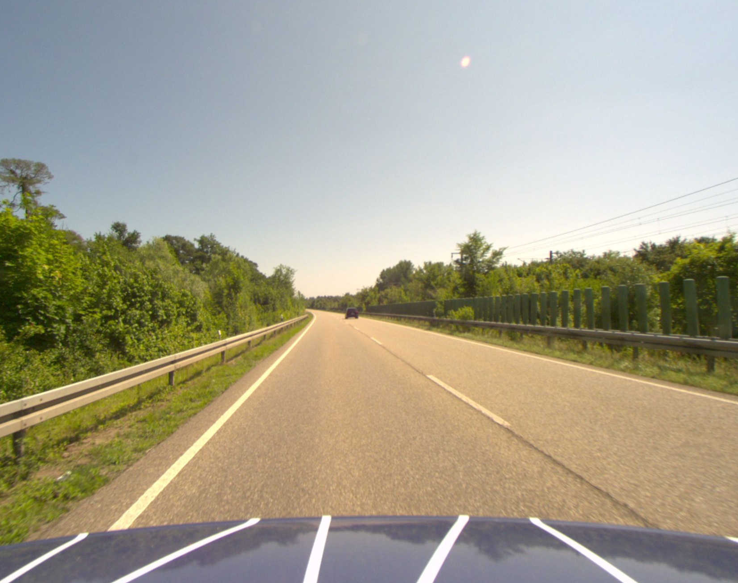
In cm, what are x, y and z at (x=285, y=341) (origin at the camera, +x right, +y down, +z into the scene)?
(-438, 257, 2039)

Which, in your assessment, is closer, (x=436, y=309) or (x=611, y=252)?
(x=436, y=309)

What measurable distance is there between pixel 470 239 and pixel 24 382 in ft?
93.7

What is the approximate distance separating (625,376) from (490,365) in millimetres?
3073

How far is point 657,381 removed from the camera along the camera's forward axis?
28.7ft

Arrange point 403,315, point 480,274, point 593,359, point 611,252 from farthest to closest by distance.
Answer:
point 611,252 → point 403,315 → point 480,274 → point 593,359

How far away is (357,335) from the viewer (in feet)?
77.5

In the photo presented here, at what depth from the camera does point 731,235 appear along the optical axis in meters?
13.5

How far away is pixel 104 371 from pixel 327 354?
23.3 ft

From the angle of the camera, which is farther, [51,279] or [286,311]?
[286,311]

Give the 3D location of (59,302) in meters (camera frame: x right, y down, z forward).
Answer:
(-7.72, 0.26, 9.32)

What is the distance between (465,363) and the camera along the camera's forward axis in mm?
12066

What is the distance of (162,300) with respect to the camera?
47.2 feet

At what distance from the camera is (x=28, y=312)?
25.6ft

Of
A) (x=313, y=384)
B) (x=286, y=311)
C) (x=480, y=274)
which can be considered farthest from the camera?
(x=286, y=311)

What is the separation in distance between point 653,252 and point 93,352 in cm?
6541

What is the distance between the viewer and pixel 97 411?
4.86 meters

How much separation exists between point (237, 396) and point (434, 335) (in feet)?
52.0

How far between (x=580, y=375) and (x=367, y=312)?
2426 inches

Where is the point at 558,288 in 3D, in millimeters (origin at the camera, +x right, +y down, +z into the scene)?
(9619, -121, 22220)

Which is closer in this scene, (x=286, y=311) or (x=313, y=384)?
(x=313, y=384)

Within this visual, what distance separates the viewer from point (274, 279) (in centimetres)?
5716

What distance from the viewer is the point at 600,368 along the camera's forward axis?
34.1 feet
